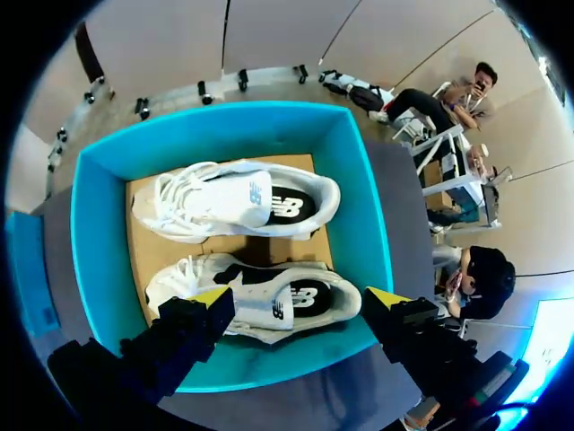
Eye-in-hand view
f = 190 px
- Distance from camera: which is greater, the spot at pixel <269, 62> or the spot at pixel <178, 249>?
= spot at pixel <269, 62>
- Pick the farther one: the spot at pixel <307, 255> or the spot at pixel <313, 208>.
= spot at pixel <307, 255>
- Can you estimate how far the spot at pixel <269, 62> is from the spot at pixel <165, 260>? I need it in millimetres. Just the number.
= 1496
